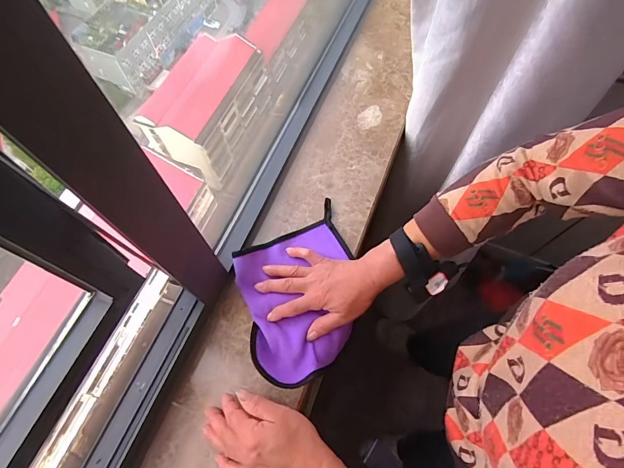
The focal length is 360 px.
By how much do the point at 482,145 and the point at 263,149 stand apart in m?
0.425

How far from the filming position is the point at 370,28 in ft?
2.550

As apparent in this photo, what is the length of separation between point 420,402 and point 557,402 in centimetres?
116.0

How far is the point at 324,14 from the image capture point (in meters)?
0.748

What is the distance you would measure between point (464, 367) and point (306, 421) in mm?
219

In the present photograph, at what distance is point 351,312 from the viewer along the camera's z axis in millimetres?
470

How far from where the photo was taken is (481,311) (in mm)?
1301

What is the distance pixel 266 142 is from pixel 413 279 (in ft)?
1.484

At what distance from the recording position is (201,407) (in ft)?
1.525

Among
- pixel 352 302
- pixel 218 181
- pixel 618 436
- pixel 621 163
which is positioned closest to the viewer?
pixel 618 436

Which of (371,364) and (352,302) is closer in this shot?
(352,302)

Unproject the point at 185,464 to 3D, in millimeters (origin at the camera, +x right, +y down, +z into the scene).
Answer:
(-154, 281, 438)

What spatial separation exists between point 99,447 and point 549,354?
494 millimetres

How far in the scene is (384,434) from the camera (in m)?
1.187

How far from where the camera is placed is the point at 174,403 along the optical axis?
18.45 inches

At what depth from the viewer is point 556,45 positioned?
396 mm

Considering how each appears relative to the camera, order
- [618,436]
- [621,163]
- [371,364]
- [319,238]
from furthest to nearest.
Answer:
1. [371,364]
2. [319,238]
3. [621,163]
4. [618,436]

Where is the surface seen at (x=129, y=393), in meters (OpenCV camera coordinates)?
(-0.231, 0.202, 0.454)

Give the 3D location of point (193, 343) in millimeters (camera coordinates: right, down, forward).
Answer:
(-164, 152, 500)

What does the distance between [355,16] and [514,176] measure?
0.571 metres

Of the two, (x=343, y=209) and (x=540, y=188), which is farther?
(x=343, y=209)

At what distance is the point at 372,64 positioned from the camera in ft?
2.385

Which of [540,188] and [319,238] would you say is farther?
[319,238]
